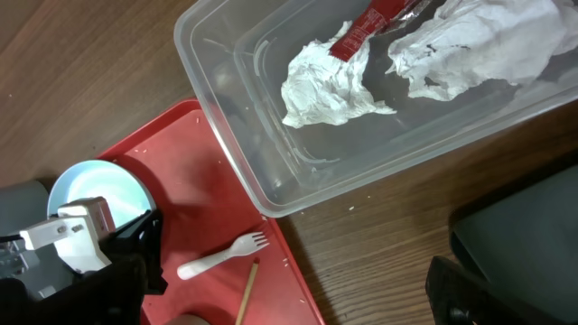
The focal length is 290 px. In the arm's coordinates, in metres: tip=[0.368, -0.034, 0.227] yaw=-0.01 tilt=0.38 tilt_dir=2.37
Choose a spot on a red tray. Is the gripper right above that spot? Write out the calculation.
Red tray: pixel (172, 153)
Where the gripper would land: (348, 160)
Error right in the image ≈ -0.227 m
Error up in the image ≈ -0.003 m
Image right, in the arm's axes = (cos(yaw), sin(yaw)) = (cos(-0.01), sin(-0.01)) = (1.000, -0.010)
Image up, in the arm's axes = (-sin(yaw), cos(yaw)) = (0.010, 1.000)
Move = error right × image right + error up × image up = -0.227 × (1.000, -0.010) + (-0.003) × (0.010, 1.000) = (-0.227, -0.001) m
New position = tip + move = (0.368, -0.034) + (-0.227, -0.001) = (0.141, -0.035) m
Length of the move = √((-0.227)² + (-0.001)²) = 0.227 m
Lined up (within 0.02 m)? 0.227 ≥ 0.02, so no
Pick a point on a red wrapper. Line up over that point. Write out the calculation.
Red wrapper: pixel (366, 27)
Where the gripper would land: (348, 160)
Error right in the image ≈ 0.015 m
Error up in the image ≈ 0.120 m
Image right, in the arm's axes = (cos(yaw), sin(yaw)) = (cos(-0.01), sin(-0.01)) = (1.000, -0.010)
Image up, in the arm's axes = (-sin(yaw), cos(yaw)) = (0.010, 1.000)
Move = error right × image right + error up × image up = 0.015 × (1.000, -0.010) + 0.120 × (0.010, 1.000) = (0.016, 0.120) m
New position = tip + move = (0.368, -0.034) + (0.016, 0.120) = (0.384, 0.086) m
Length of the move = √(0.016² + 0.120²) = 0.121 m
Lined up to begin with (within 0.02 m)? 0.121 ≥ 0.02, so no
